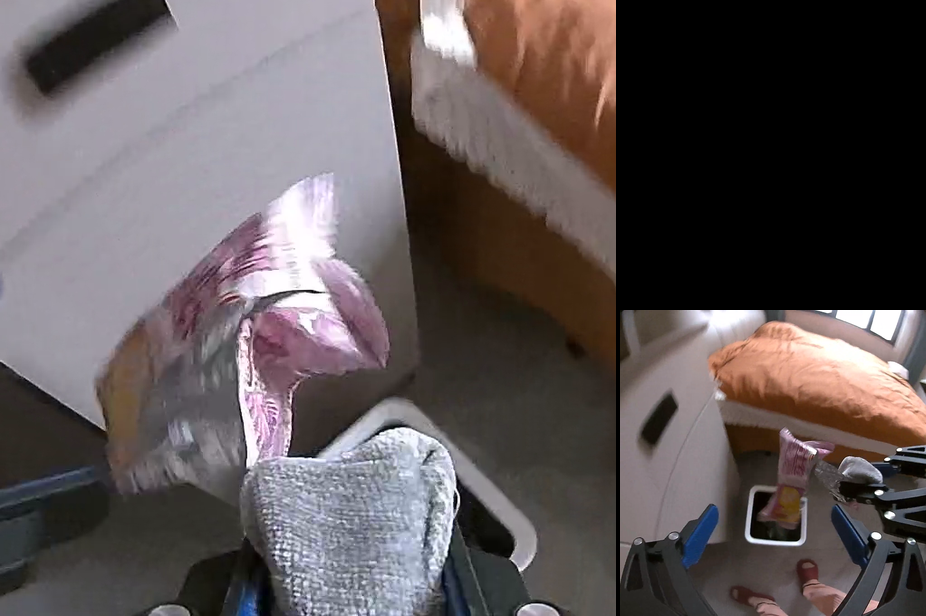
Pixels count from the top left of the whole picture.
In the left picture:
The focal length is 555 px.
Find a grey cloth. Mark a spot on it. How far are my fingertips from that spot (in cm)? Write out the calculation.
Where the fingertips would meet: at (358, 532), depth ~ 12.9 cm
Grey cloth: at (352, 564), depth ~ 8.7 cm
Ahead = object depth - fingertip depth = 8.7 - 12.9 = -4.2 cm
Right of the fingertips ~ -0.1 cm
Down from the fingertips ~ -0.6 cm
Distance = sqrt(ahead**2 + right**2 + down**2) = sqrt((-4.2)**2 + (-0.1)**2 + (-0.6)**2) = 4.2 cm
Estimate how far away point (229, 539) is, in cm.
80.4
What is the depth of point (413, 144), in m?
0.60
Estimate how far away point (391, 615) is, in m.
0.08
